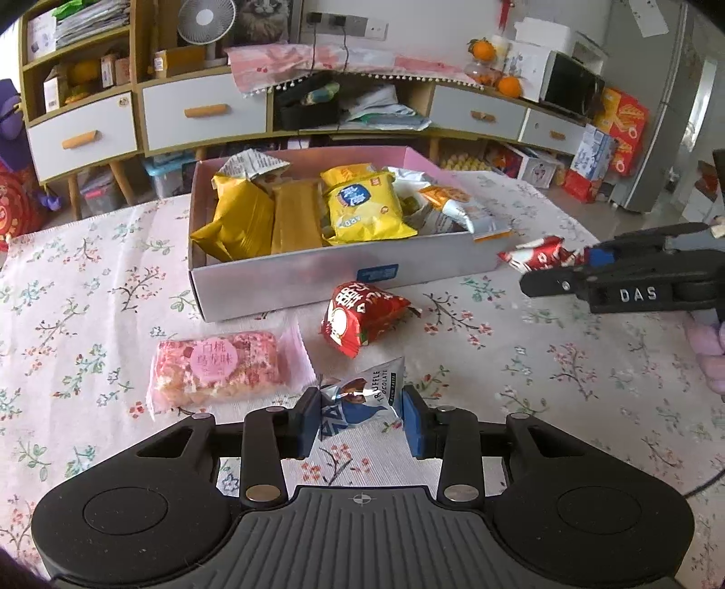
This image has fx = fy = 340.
Which is nearer to bumping into the top border of the picture: the yellow pack seen at (366, 211) or the pink snack pack seen at (248, 364)? -> the yellow pack
If the pink snack pack seen at (248, 364) were shoved straight away from the yellow pack seen at (366, 211), which way would it slide in the camera's view, right or left? -> left
If this photo were printed and then turned round through a full circle, which side would the floral cloth seen at (91, 293) be on, right or left? -> left
If a gradient fades the image to black at its top edge, which of the pink snack pack seen at (248, 364) or the yellow pack seen at (366, 211) would be dimmed more? -> the yellow pack
